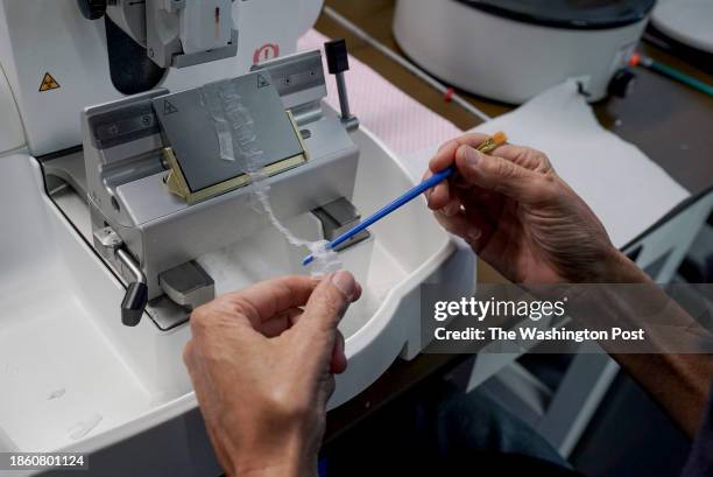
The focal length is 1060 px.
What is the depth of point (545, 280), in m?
0.720
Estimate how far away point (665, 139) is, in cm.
93.0
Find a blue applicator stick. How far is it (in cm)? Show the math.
Position in the image: (407, 197)
Edge pixels: (302, 262), (505, 137)
Span in pixels = sqrt((505 - 302)^2 + (262 - 137)^2) = 238 px
Actual span ≈ 14.8 cm
Depth = focal length * actual span / span in pixels = 1060 * 14.8 / 238 = 65.9 cm
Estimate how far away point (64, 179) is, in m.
0.660
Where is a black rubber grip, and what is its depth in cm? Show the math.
Position in the image: (134, 303)
Edge pixels: (127, 325), (140, 283)
Span in pixels = sqrt((140 - 127)^2 + (325 - 283)^2) = 44 px
Actual span ≈ 2.4 cm
Depth = focal length * actual span / span in pixels = 1060 * 2.4 / 44 = 57.8 cm
